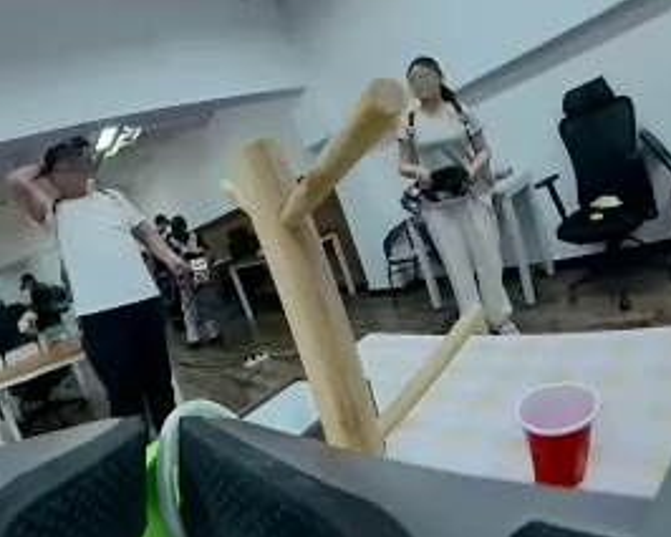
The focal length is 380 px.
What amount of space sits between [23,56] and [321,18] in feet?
9.074

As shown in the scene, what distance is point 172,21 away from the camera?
2740 mm

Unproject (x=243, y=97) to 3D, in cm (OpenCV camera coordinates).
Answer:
(-74.0, -155.6, 322.7)

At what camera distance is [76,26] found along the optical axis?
6.977ft

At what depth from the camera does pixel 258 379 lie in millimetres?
2959

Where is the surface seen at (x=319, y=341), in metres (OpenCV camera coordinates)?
(-0.006, 0.029, 0.156)

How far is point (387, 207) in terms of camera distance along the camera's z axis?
3.858 metres

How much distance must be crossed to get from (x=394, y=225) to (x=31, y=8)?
371.5 cm

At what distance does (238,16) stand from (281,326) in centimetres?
325.0

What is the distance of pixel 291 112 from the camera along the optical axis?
157.89 inches

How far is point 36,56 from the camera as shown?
1901mm

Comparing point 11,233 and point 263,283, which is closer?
point 11,233

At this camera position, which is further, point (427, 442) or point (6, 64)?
point (6, 64)

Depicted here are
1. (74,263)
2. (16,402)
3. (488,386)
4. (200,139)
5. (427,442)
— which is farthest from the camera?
(200,139)

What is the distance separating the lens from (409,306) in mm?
3616

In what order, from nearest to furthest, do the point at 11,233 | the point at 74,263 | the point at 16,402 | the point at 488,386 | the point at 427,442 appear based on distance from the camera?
1. the point at 427,442
2. the point at 488,386
3. the point at 74,263
4. the point at 16,402
5. the point at 11,233

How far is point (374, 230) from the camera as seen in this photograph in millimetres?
4023

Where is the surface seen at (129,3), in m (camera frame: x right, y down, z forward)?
(-1.526, -2.284, 2.460)

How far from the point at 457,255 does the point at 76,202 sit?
2.115 m

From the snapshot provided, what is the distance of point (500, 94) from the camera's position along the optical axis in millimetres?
2975

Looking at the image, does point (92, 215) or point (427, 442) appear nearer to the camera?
point (427, 442)

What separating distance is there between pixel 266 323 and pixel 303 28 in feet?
10.631

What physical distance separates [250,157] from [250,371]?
3.193 meters
